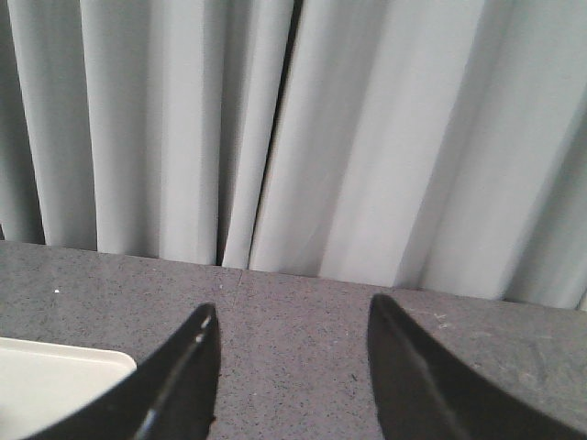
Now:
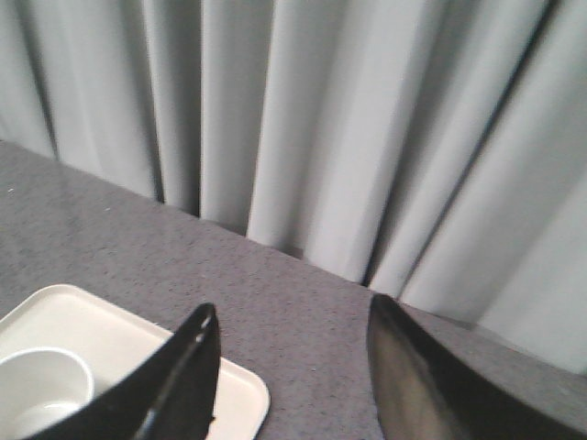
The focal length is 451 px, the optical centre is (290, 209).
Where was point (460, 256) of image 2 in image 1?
[285, 212]
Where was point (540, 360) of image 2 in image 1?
[368, 283]
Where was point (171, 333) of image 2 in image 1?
[31, 341]
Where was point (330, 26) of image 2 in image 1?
[129, 38]
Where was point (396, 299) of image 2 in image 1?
[248, 267]
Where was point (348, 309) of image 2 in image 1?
[207, 284]
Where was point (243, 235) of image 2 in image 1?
[95, 250]
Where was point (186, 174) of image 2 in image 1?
[22, 204]
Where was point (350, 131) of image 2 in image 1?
[169, 125]
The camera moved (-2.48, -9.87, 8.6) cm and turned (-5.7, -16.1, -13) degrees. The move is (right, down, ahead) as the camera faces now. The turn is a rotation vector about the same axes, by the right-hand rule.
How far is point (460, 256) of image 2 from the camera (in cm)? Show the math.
Same point in image 1: (285, 212)
Lens distortion: small
Without the rotation = (285, 212) rotated by (5.7, 16.1, 13) degrees = (419, 180)
Disparity in y = 180 − 256 = -76 px
Pixels from centre = 180 − 209 = -29 px
Depth = (focal length × move down − pixels from centre × move ahead) / disparity = (451 × (-9.87) − (-29) × 8.6) / (-76) = (-4451.37 − (-249.4)) / (-76) = -4201.97 / (-76) = 55.3 cm
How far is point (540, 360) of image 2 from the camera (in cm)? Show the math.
Same point in image 1: (368, 283)
Lens distortion: small
Without the rotation = (368, 283) rotated by (5.7, 16.1, 13) degrees = (490, 274)
Disparity in y = 274 − 360 = -86 px
Pixels from centre = 274 − 209 = 65 px
Depth = (focal length × move down − pixels from centre × move ahead) / disparity = (451 × (-9.87) − 65 × 8.6) / (-86) = (-4451.37 − 559) / (-86) = -5010.37 / (-86) = 58.3 cm
